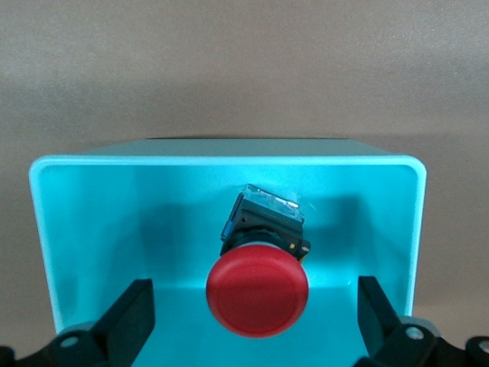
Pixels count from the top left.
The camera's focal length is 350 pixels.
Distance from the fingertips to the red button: 0.04 m.
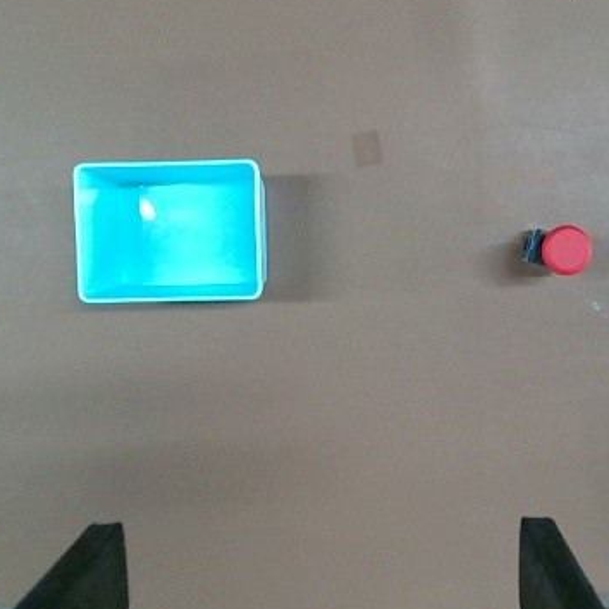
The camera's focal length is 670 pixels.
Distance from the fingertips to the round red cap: 0.39 m.
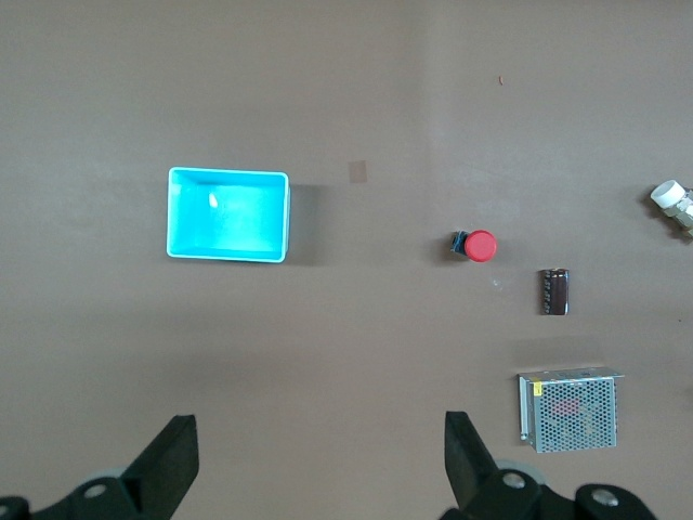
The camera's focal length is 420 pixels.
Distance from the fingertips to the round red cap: 0.39 m.
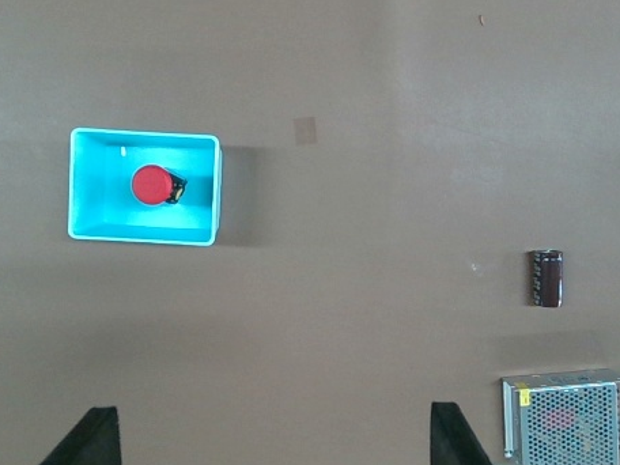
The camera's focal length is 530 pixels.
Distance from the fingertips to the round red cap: 0.38 m.
